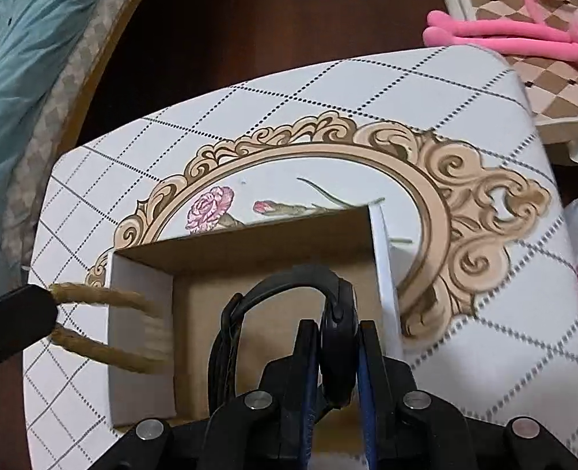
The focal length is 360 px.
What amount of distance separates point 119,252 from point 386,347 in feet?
0.59

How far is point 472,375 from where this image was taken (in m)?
0.18

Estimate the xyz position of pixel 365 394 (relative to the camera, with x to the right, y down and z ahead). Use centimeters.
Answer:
(2.0, 4.3, 8.7)

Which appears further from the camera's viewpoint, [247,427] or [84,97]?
[84,97]

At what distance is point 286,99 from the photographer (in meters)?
0.30

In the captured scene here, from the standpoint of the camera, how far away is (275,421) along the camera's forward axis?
0.248ft

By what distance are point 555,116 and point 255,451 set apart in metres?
0.59

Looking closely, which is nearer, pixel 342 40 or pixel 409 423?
pixel 409 423

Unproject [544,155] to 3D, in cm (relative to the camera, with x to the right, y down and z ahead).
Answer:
(18.8, -6.1, 21.0)

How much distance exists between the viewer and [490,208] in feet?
0.70

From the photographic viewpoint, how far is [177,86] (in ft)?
3.56

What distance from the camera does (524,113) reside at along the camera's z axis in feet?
0.73

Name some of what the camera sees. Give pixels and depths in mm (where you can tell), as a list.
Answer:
- tan rope bracelet [109, 328]
- plush [540, 16]: 463 mm
- mat [569, 79]: 418 mm
- watch [339, 339]: 102 mm
- table [483, 310]: 195 mm
- open box [276, 252]: 229 mm

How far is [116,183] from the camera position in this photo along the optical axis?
1.163ft

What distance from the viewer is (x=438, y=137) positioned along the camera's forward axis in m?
0.24

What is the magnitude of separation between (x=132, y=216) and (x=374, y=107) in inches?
9.69

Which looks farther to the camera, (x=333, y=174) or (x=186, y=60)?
(x=186, y=60)

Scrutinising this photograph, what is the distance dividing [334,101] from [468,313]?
0.20 meters
